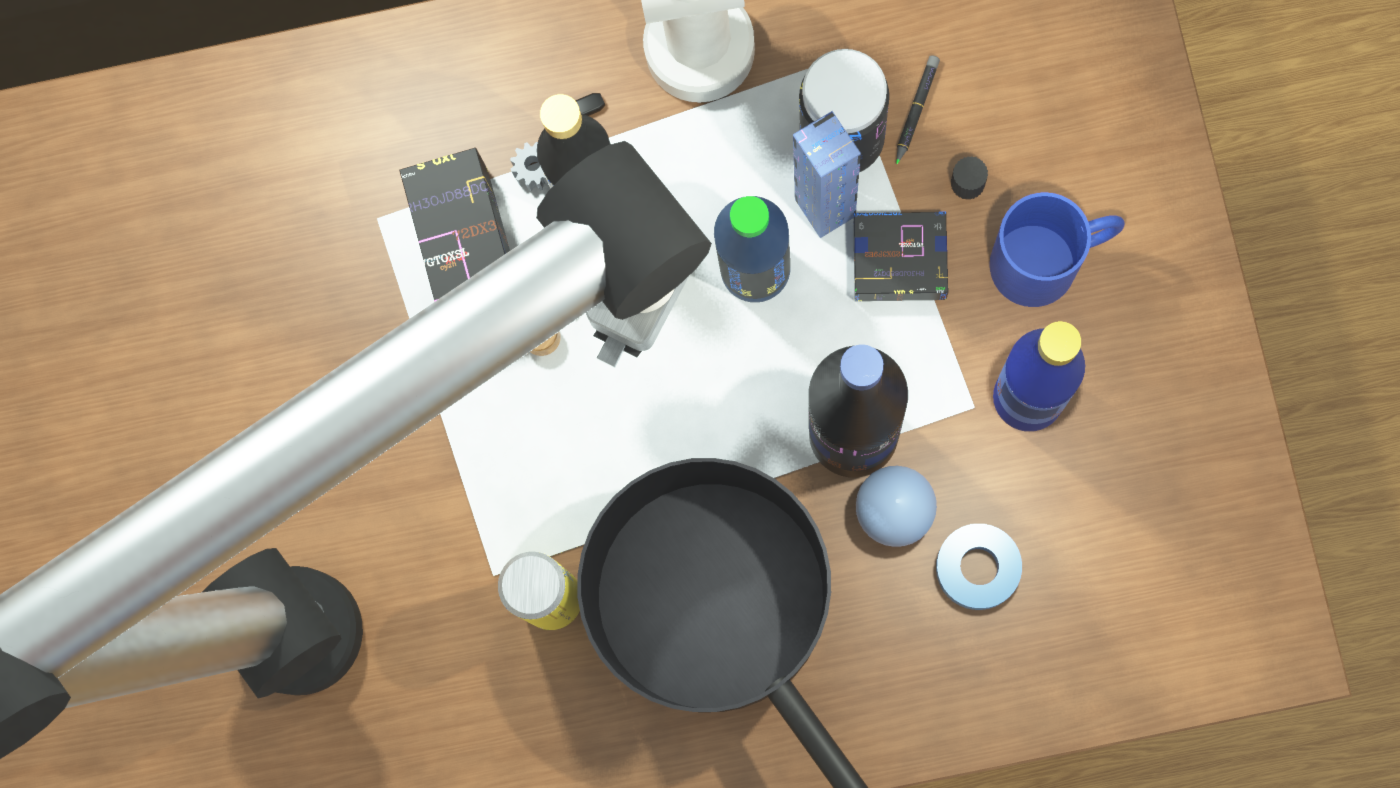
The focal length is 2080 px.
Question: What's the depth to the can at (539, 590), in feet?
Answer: 5.3 feet

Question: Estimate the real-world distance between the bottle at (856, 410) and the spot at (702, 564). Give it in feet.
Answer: 0.9 feet

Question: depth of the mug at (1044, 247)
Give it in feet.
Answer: 5.8 feet

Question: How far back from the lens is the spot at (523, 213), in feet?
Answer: 6.0 feet

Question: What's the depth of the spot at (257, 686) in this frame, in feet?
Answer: 5.3 feet

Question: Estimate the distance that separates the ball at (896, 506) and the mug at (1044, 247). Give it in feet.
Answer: 0.9 feet

